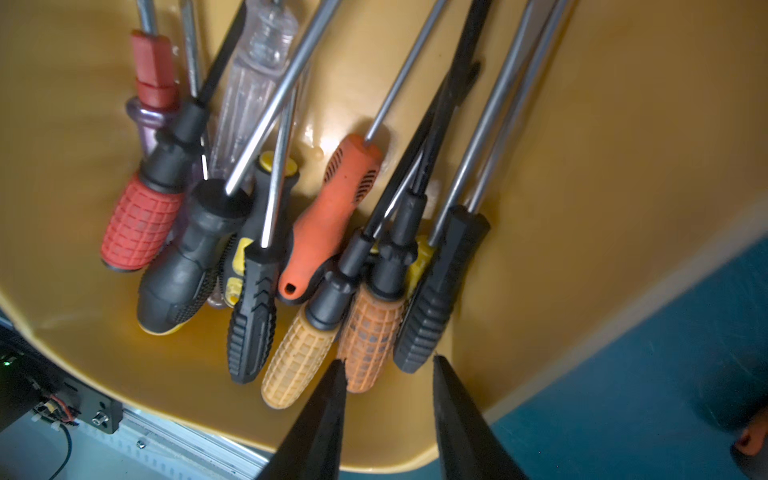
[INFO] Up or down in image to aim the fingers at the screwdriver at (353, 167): up
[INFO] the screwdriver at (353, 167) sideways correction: 0.012 m to the left
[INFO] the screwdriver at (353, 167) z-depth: 0.102 m
